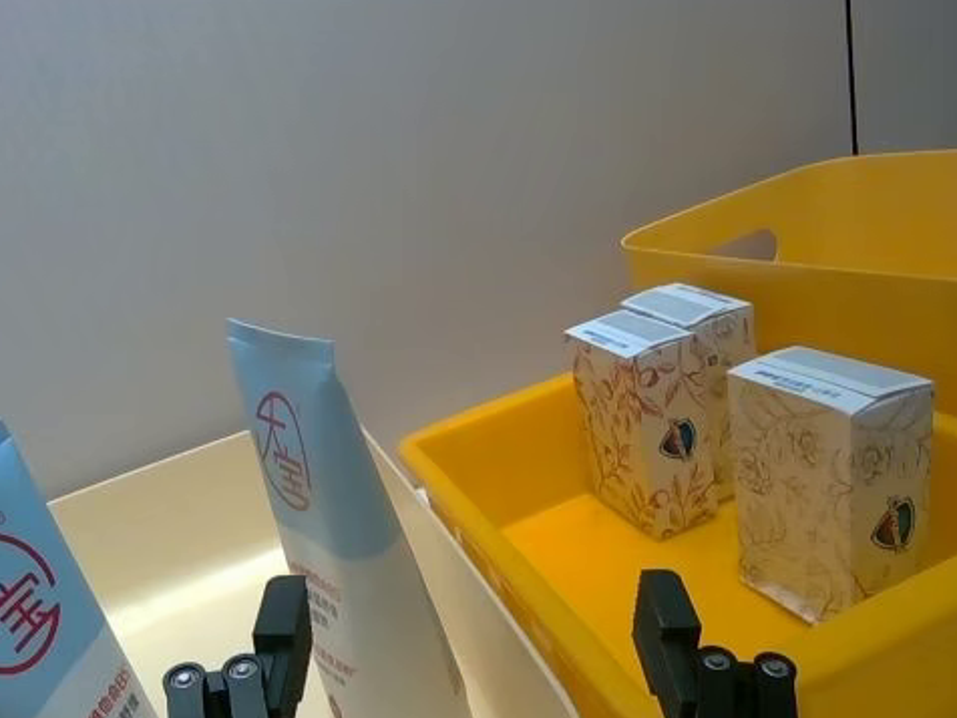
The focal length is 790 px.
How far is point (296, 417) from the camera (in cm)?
22.9
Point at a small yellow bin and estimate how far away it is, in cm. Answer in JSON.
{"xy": [955, 642], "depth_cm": 22.6}
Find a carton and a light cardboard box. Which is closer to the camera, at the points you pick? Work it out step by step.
Carton: pixel (718, 316), depth: about 36.3 cm
Light cardboard box: pixel (831, 431), depth: about 26.4 cm
Compare the depths: 26.4 < 36.3
Answer: light cardboard box
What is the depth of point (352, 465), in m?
0.22
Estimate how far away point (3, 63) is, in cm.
37.6
